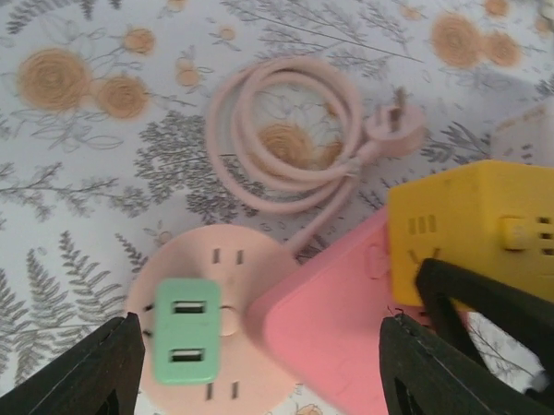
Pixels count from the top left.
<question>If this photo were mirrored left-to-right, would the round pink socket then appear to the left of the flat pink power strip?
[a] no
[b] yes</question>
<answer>[a]</answer>
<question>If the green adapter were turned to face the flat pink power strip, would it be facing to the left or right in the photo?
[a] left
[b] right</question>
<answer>[b]</answer>
